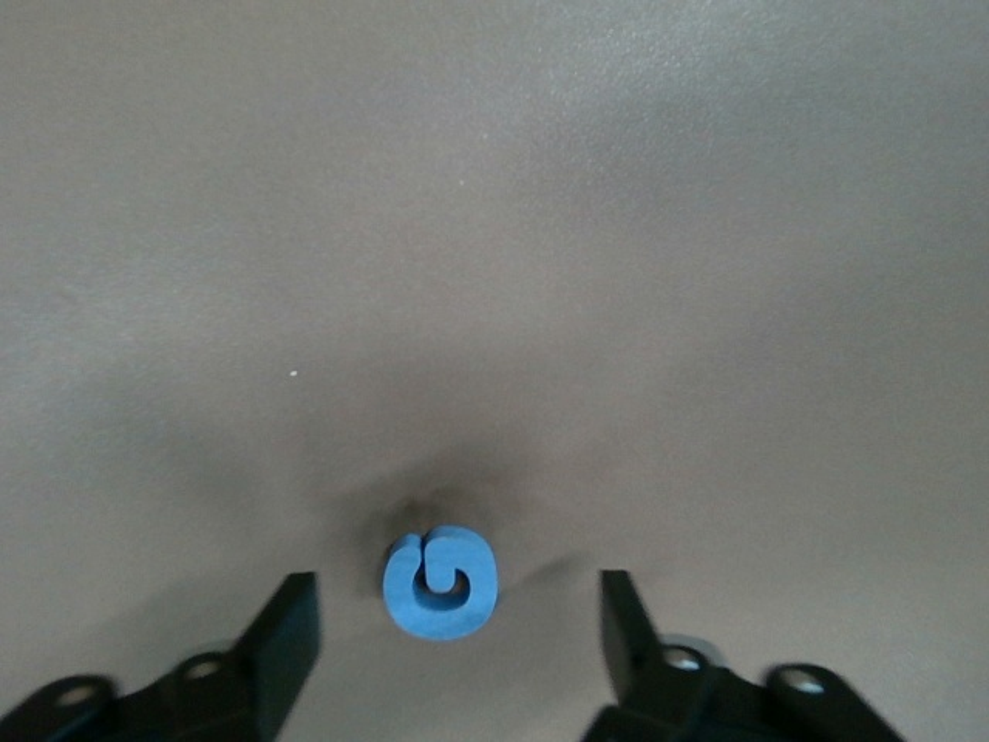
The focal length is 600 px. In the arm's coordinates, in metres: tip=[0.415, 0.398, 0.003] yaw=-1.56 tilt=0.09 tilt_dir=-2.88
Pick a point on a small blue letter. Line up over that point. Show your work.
Small blue letter: pixel (441, 585)
Spot straight below the gripper: (459, 591)
Offset right in the picture ≈ -0.005 m
Offset up in the picture ≈ 0.003 m
Picture right, in the arm's axes = (cos(yaw), sin(yaw)) = (cos(-1.56), sin(-1.56)) = (0.011, -1.000)
Picture up, in the arm's axes = (-sin(yaw), cos(yaw)) = (1.000, 0.011)
Move = offset right × picture right + offset up × picture up = -0.005 × (0.011, -1.000) + 0.003 × (1.000, 0.011) = (0.003, 0.005) m
New position = tip + move = (0.415, 0.398) + (0.003, 0.005) = (0.418, 0.403) m
Distance to move = √(0.003² + 0.005²) = 0.006 m
Lined up before the move (within 0.02 m)? 0.006 < 0.02, so yes
